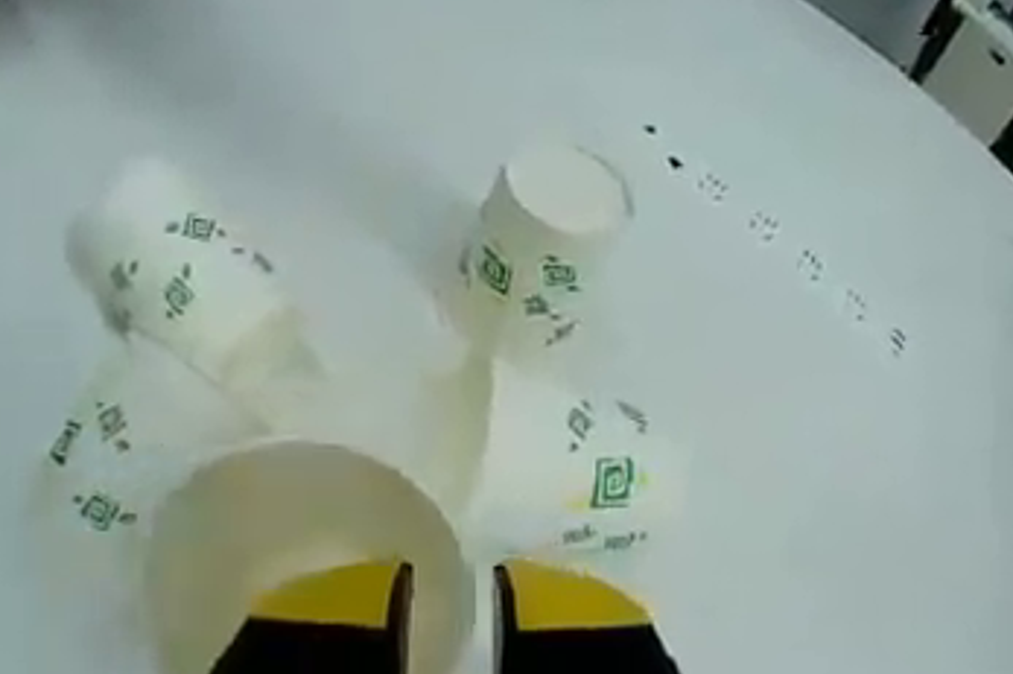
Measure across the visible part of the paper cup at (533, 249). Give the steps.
Real span ≈ 5.2 cm
Edges: (478, 226), (599, 278)
Apparent span = √((599 - 478)² + (278 - 226)²) = 132 px
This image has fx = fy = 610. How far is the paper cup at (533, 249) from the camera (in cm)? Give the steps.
Depth = focal length · real span / apparent span = 610 · 5.2 / 132 = 24.0 cm
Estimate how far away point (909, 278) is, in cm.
38.6
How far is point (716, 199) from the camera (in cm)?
38.6
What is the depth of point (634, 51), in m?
0.493
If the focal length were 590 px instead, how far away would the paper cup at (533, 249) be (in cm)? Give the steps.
Depth = focal length · real span / apparent span = 590 · 5.2 / 132 = 23.2 cm
